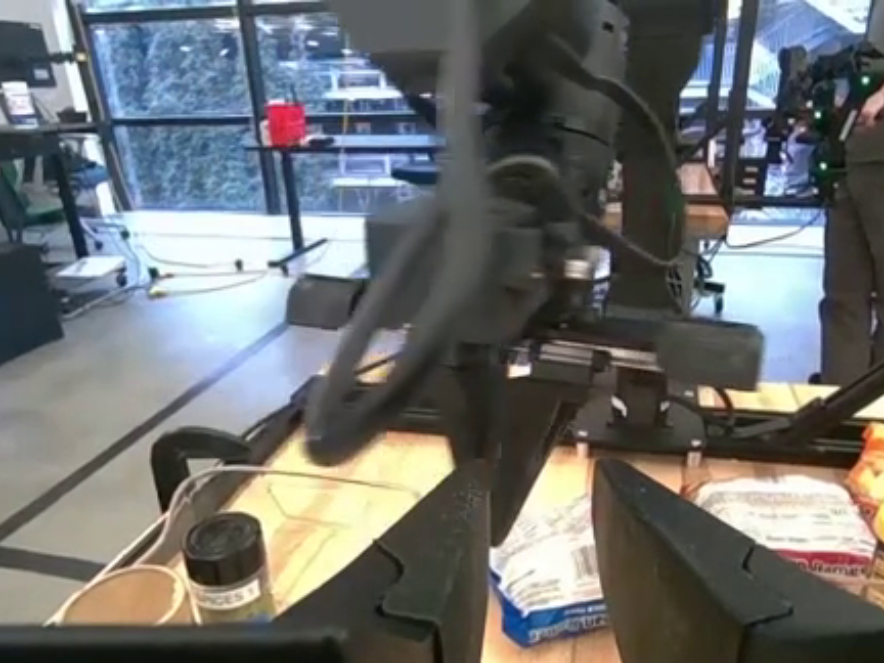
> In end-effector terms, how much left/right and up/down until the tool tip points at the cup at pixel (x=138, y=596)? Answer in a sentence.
Move 18.6 cm to the left and 16.1 cm down to align with the cup at pixel (x=138, y=596).
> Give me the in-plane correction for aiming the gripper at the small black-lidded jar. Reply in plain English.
16.2 cm to the left and 16.2 cm down in the gripper's frame.
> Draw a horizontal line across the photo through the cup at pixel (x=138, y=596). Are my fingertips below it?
No.
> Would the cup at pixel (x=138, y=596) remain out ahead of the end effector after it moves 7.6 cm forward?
yes
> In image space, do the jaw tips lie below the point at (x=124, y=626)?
No.
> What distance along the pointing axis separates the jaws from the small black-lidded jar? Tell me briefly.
The small black-lidded jar is 22.4 cm ahead.
